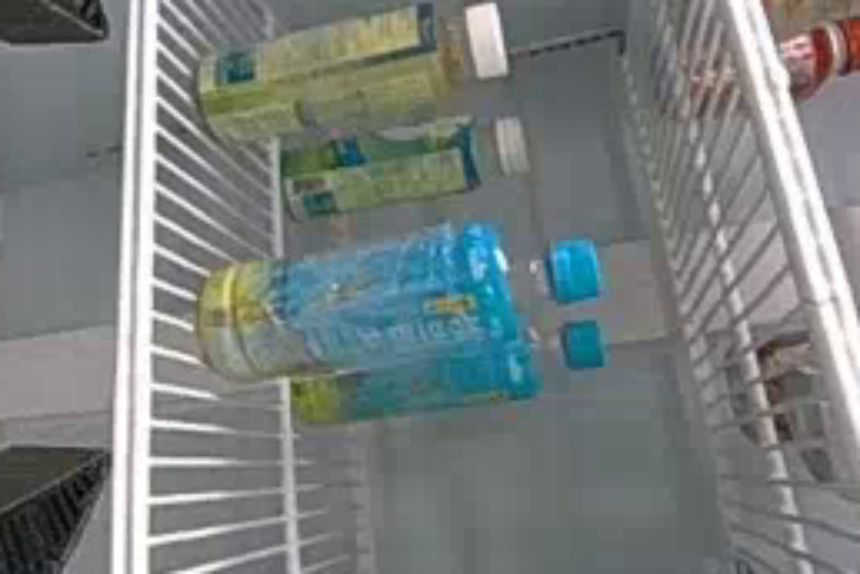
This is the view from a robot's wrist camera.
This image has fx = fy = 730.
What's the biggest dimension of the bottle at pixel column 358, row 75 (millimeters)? 177 millimeters
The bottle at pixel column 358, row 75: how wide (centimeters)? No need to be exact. 6 centimeters
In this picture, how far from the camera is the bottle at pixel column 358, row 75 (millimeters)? 402 millimeters
